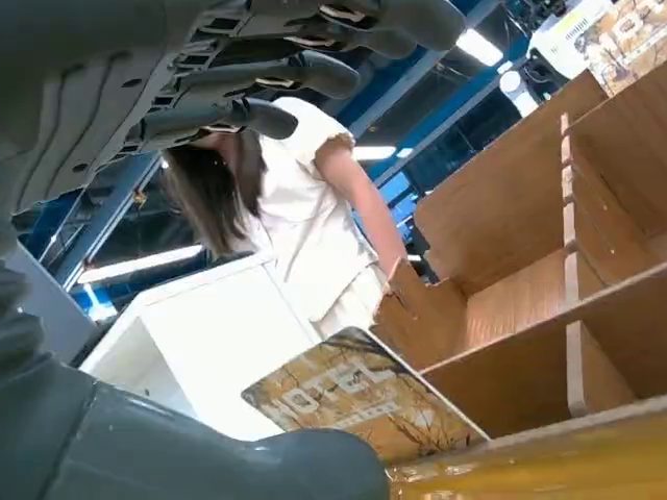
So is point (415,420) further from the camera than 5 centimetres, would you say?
yes
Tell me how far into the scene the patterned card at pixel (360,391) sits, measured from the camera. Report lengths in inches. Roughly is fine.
4
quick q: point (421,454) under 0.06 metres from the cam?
no
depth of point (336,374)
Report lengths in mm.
95
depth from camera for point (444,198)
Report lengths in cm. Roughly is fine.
22
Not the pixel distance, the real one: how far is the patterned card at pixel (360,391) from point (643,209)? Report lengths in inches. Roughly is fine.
5
